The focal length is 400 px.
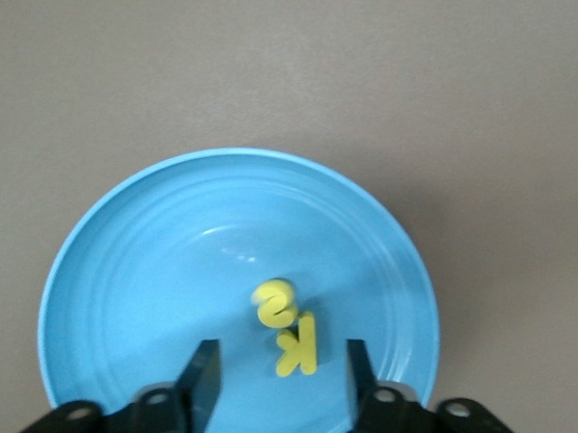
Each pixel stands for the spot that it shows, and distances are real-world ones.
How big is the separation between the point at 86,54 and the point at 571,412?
0.339 m

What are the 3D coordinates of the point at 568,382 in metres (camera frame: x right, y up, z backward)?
(0.165, -0.098, -0.230)

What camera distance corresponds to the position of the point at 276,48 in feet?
0.677

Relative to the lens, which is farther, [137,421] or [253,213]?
[253,213]

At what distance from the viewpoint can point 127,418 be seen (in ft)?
0.379

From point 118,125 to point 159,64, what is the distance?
0.124 feet

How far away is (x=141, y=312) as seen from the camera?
0.218 metres

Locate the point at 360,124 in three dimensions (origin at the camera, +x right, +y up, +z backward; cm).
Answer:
(3.8, 4.9, -21.1)

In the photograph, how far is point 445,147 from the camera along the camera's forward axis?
8.36 inches

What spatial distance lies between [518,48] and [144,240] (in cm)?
22.1

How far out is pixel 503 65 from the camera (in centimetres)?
20.6

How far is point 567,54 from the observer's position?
20.5 cm

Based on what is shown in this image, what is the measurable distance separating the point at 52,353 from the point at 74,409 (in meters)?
0.114

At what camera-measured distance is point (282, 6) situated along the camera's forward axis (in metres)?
0.203

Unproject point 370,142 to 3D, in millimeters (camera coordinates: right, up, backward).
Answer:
(44, 39, -212)

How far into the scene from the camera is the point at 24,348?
0.229 m

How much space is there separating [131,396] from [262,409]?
71 millimetres

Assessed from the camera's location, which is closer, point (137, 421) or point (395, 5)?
point (137, 421)

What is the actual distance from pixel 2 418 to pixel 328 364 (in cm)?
18.6

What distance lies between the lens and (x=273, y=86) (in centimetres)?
20.9
